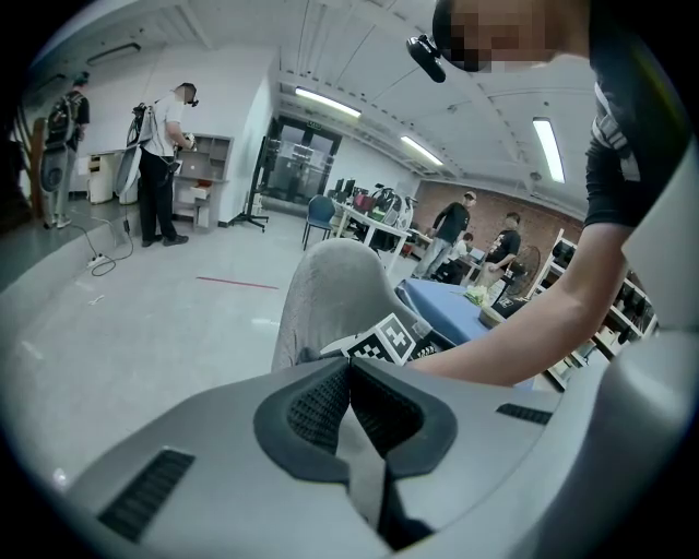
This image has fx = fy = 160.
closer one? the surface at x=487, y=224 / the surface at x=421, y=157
The surface at x=487, y=224
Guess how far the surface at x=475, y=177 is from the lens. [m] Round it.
3.4 metres
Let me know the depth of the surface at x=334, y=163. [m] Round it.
4.4 metres
